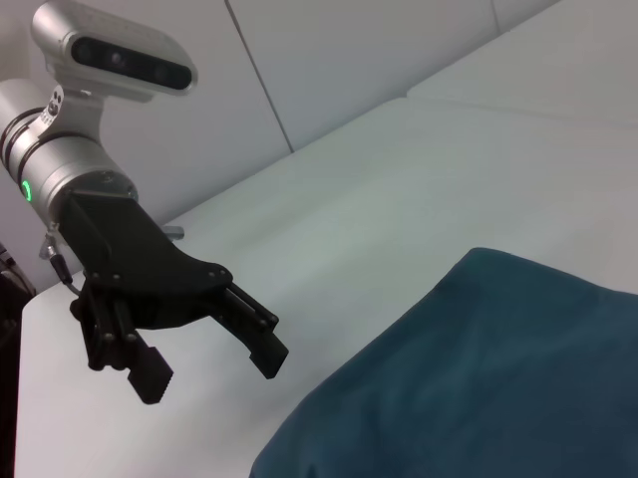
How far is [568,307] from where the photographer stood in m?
0.36

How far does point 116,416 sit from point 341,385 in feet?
0.64

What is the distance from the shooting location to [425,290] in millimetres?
450

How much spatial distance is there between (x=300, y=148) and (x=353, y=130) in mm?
95

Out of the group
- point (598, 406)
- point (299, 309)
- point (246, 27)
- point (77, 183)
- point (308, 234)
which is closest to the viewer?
point (598, 406)

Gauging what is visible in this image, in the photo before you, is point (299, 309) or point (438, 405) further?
point (299, 309)

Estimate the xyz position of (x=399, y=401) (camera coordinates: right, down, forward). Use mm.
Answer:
(43, 93, 352)

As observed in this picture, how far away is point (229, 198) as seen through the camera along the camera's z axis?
2.657 ft

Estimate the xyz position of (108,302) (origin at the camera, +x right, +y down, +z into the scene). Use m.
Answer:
(-0.109, 0.030, 0.308)

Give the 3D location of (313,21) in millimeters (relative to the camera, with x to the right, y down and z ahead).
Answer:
(-15, -307, 845)

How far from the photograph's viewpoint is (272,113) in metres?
0.87

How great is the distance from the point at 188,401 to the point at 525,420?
0.25 metres

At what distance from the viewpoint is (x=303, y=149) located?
866 mm

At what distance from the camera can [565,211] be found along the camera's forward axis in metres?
0.47

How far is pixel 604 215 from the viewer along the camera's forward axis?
1.445 feet

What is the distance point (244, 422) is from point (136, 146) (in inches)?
20.09

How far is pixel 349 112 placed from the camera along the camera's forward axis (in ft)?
2.98

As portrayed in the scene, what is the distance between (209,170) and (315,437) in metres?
0.56

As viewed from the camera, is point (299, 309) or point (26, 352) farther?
point (26, 352)

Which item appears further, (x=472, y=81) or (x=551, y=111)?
(x=472, y=81)

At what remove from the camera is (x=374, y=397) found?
362 millimetres

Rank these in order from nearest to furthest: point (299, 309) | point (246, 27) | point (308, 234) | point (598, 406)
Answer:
point (598, 406) < point (299, 309) < point (308, 234) < point (246, 27)

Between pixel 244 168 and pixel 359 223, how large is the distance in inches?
13.05
